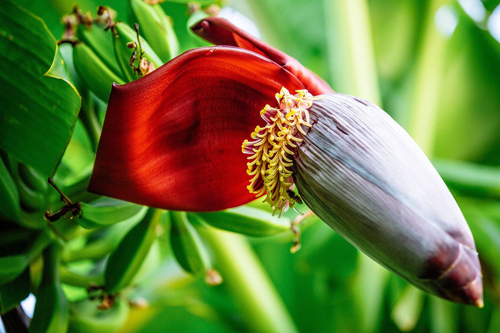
how far between the banana flower located at (287,152) and the green banana fruit located at (245,222)
Answer in cm. Tell me briefly. They're about 11.3 cm apart.
Looking at the picture, what's the actual width of the yellow flower cluster located at (277,148)? Answer in cm. Tell me briefly. 3.7 cm or so.
Find the true width of the purple-white bud sheath located at (386,197). Answer in cm. Tell me briefly. My estimate is 7.2 cm.
